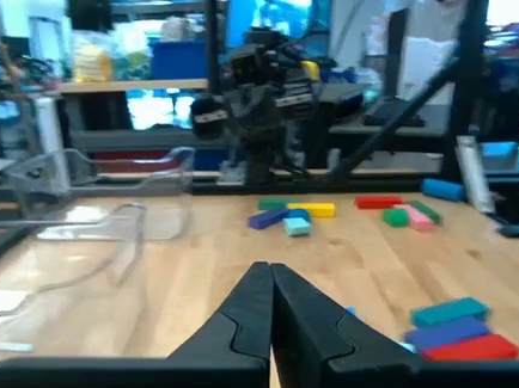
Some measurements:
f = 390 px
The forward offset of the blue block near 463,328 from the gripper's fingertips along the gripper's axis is 0.19 m.
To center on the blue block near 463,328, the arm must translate right.
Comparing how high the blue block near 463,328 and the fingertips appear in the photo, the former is lower.
